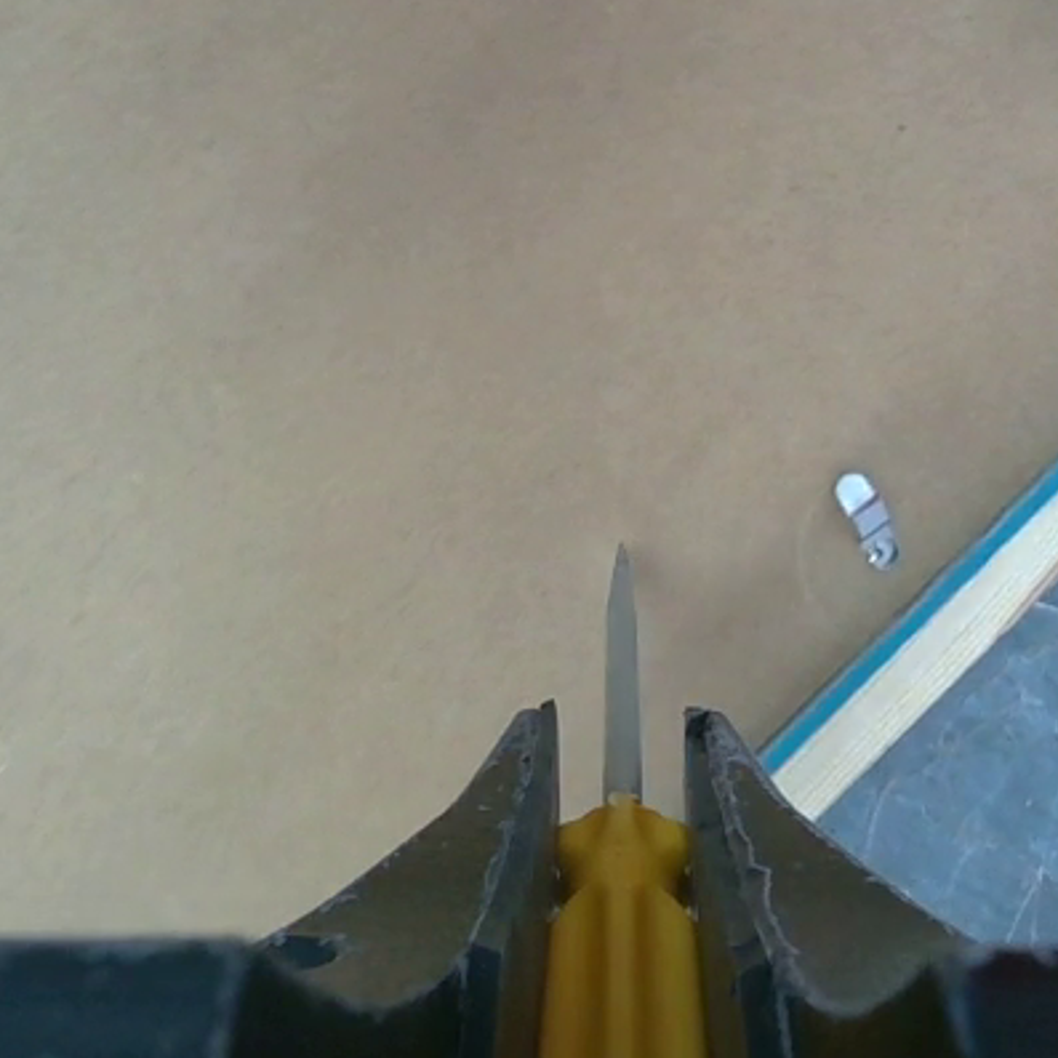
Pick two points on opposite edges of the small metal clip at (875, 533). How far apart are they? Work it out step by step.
Real size ≈ 2.2 cm
Edge pixels: (847, 476), (893, 567)
Apparent size = √((893 - 847)² + (567 - 476)²) = 102 px
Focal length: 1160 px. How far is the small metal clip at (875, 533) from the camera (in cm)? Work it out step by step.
Depth = focal length × real size / apparent size = 1160 × 2.2 / 102 = 25.0 cm
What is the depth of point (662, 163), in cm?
22.3
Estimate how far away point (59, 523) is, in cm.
20.4
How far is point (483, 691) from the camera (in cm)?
22.7
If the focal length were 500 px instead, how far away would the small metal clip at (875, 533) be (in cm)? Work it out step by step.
Depth = focal length × real size / apparent size = 500 × 2.2 / 102 = 10.8 cm
